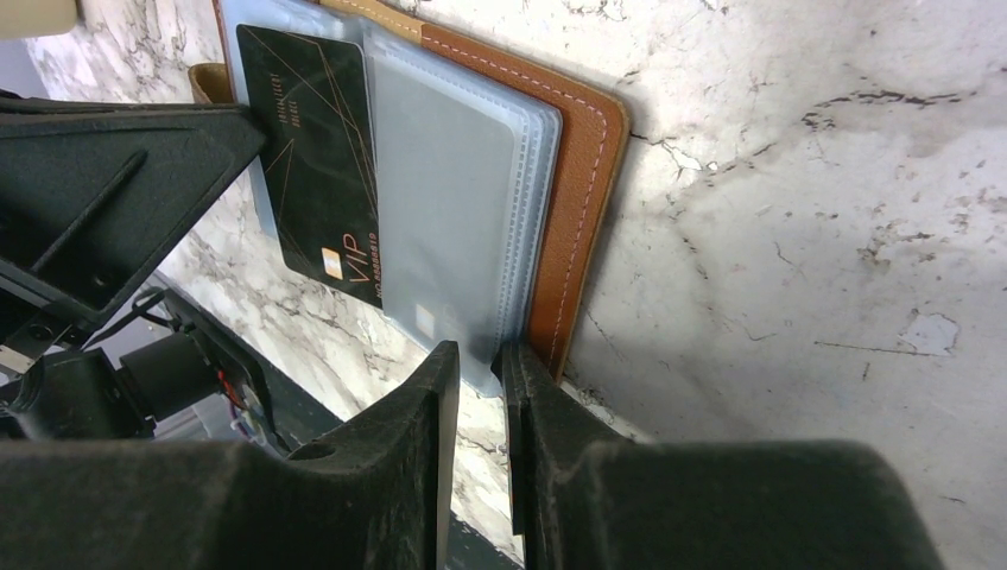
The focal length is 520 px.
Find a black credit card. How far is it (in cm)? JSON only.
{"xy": [305, 80], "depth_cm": 14.5}
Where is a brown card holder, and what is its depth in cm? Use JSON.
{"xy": [596, 119], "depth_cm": 10.1}
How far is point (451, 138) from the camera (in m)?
0.121
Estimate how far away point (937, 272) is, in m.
0.077
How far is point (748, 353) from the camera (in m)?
0.105
